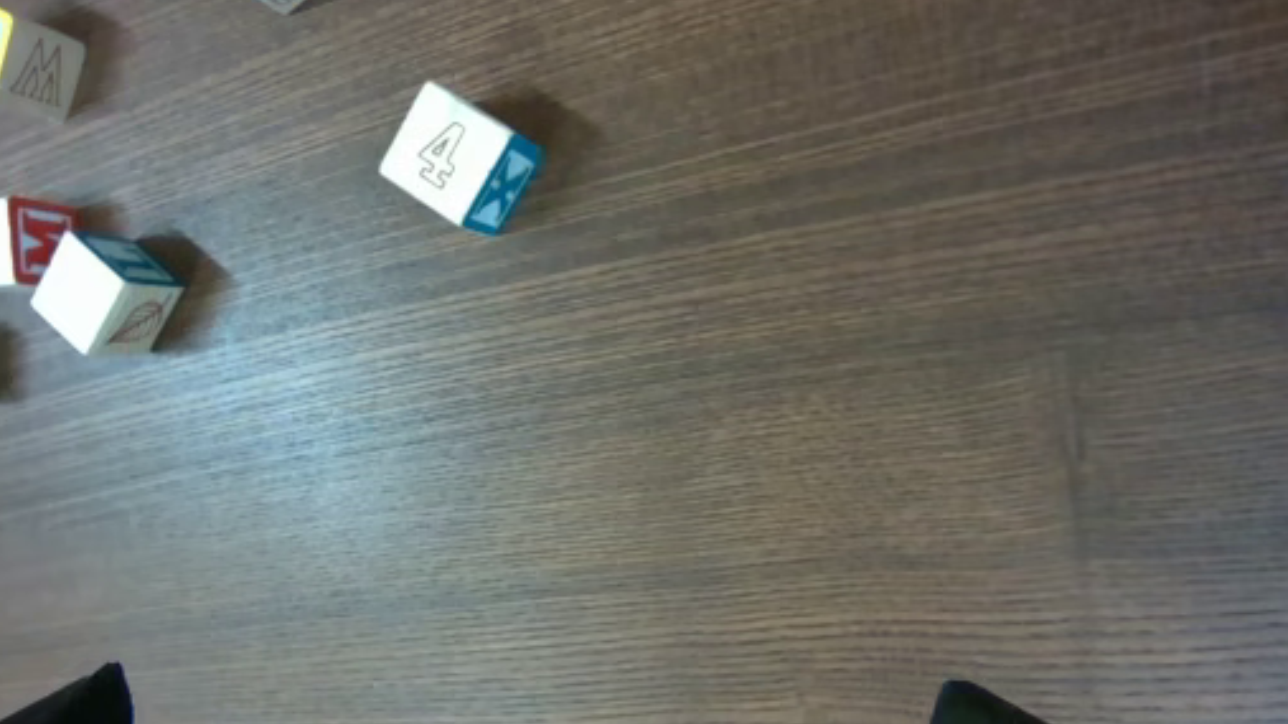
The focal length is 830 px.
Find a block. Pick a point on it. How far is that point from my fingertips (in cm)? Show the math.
Where the fingertips would meet: at (526, 719), depth: about 9.5 cm
Block: at (461, 161), depth: about 22.8 cm
Forward = object depth - fingertip depth = 22.8 - 9.5 = 13.3 cm
Right of the fingertips: about -1.8 cm
Down from the fingertips: about -10.6 cm
Distance = sqrt(forward^2 + right^2 + down^2) = sqrt(13.3^2 + (-1.8)^2 + (-10.6)^2) = 17.1 cm
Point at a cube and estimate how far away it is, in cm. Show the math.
Position in the image: (110, 293)
Opposite edges: (76, 349), (134, 245)
Apparent size = sqrt((134 - 76)^2 + (349 - 245)^2) = 119 px
True size: about 4.1 cm
Depth = focal length * true size / apparent size = 830 * 4.1 / 119 = 28.6 cm
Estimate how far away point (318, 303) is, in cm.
27.9
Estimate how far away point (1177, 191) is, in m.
0.205
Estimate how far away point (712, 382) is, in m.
0.243
